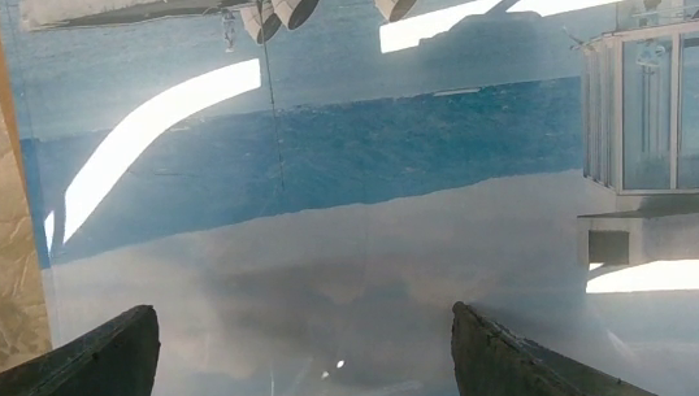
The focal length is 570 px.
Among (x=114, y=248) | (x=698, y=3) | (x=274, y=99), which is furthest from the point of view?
(x=114, y=248)

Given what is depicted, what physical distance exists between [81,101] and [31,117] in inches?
0.77

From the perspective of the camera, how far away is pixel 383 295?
0.157 meters

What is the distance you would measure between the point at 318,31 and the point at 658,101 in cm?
8.2

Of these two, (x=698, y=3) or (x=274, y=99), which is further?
(x=274, y=99)

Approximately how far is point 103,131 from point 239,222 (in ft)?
0.166

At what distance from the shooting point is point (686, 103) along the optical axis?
0.435ft

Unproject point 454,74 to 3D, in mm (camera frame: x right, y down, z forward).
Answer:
(25, -30, 142)

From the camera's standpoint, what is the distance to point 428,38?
0.464ft

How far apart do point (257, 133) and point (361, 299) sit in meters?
0.055

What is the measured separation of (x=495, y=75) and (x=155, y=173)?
0.099 meters

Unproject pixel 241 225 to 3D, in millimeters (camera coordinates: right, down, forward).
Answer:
(-32, 8, 162)

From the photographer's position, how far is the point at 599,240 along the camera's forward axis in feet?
0.466

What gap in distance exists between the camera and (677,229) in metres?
0.138

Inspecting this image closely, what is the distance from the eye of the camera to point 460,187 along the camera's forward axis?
0.481 feet

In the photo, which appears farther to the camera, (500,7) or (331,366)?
(331,366)

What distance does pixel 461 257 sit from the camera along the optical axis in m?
0.150

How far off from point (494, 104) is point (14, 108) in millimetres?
144

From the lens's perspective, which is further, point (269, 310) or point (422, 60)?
point (269, 310)

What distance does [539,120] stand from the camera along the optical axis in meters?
0.140

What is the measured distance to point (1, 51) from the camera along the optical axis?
169 millimetres

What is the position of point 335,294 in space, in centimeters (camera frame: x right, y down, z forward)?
(-0.4, 2.7, 16.0)

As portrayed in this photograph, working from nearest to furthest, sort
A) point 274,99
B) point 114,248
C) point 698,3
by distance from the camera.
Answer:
point 698,3 < point 274,99 < point 114,248
